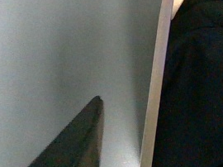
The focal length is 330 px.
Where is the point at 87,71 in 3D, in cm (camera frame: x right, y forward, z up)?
(-2.2, 32.2, 1.2)

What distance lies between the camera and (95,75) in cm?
32.2

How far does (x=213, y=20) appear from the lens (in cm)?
25.9

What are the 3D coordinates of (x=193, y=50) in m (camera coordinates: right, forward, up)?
(0.065, 0.256, 0.026)

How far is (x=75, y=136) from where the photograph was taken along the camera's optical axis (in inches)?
3.32

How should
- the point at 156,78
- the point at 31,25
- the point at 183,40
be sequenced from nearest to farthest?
the point at 156,78 < the point at 183,40 < the point at 31,25

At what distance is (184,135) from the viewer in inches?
10.26

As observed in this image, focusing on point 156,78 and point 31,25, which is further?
point 31,25

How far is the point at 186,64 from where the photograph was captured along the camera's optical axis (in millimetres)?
259

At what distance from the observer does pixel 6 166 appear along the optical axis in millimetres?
327

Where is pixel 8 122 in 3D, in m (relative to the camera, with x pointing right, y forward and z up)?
(-0.097, 0.327, -0.036)

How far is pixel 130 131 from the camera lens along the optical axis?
0.32 metres

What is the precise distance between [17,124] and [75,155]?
262 millimetres

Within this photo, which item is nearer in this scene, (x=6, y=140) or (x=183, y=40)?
(x=183, y=40)

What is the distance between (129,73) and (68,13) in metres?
0.08

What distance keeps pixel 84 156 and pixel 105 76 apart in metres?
0.24

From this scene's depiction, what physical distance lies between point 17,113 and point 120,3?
0.476ft

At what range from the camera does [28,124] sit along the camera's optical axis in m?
0.33

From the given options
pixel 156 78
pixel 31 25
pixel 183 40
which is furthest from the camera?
pixel 31 25

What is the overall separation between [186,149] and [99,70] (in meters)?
0.11

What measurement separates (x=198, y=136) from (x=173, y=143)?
2.1 centimetres

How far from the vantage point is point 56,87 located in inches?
12.78
